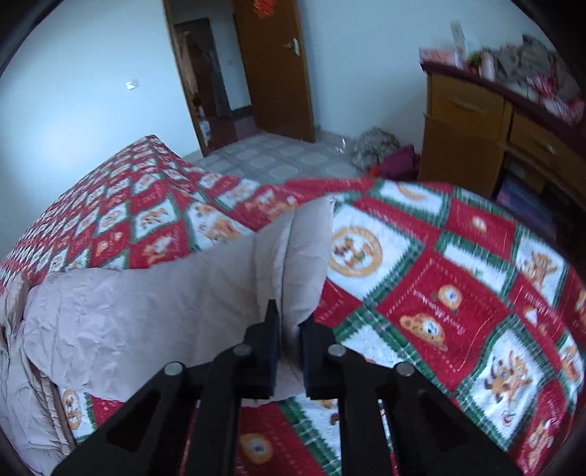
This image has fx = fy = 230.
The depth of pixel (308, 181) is 32.8 centimeters.
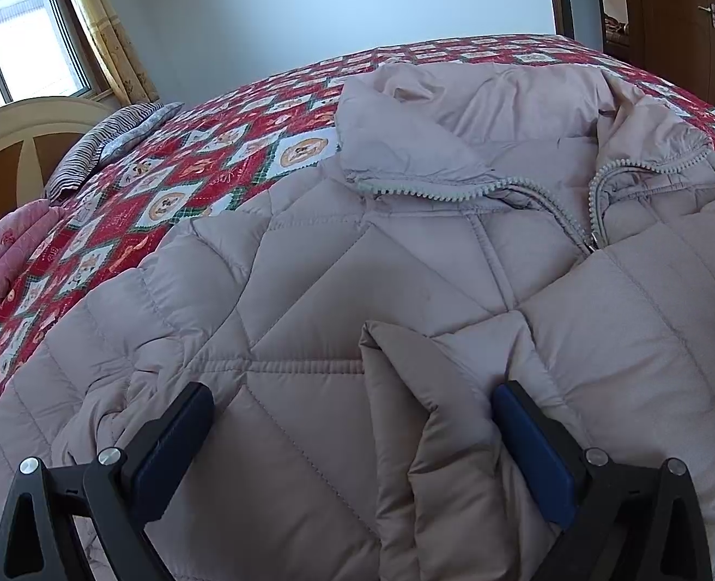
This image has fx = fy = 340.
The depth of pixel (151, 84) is 129.8 centimeters.
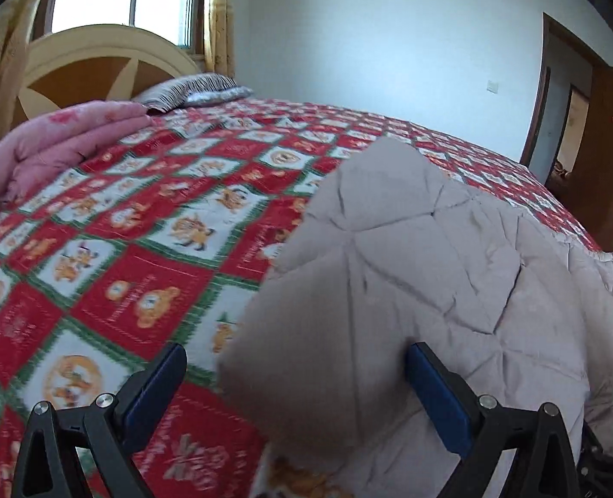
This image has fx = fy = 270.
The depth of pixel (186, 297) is 18.5 centimeters.
